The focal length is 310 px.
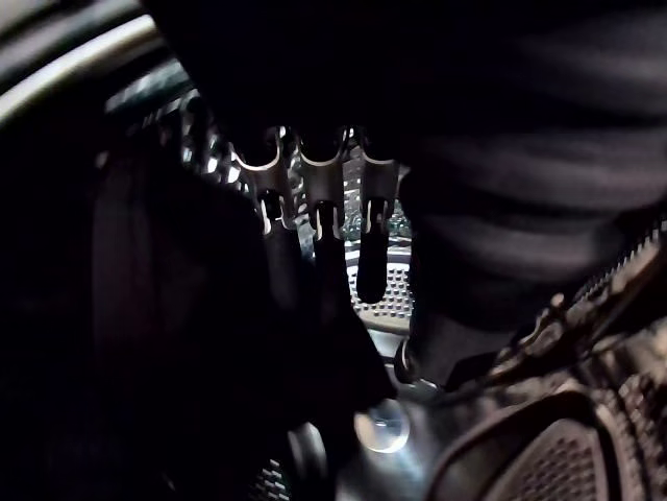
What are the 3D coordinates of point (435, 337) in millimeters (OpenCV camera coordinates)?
(26, 21, 86)

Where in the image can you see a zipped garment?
[614, 267]

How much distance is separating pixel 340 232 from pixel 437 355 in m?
0.046

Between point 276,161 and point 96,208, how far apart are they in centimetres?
7.9

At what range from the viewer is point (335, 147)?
0.077m

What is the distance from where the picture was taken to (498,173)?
1.79 inches

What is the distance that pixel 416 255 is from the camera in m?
0.069

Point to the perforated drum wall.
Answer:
(389, 297)

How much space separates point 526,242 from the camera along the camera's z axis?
5.5 cm

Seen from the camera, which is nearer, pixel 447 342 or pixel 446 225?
pixel 446 225

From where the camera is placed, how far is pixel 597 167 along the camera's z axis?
0.138 ft

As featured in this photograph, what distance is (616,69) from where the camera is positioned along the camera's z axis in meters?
0.032

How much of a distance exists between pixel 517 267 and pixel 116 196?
0.463 feet

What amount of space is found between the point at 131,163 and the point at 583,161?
0.497 feet

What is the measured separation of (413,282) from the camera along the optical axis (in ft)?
0.254

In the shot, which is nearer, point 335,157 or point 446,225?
point 446,225

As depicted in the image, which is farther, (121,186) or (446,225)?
(121,186)

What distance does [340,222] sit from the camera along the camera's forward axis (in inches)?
3.77

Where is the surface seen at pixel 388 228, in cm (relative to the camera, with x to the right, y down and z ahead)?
(1.4, -0.9, 9.3)
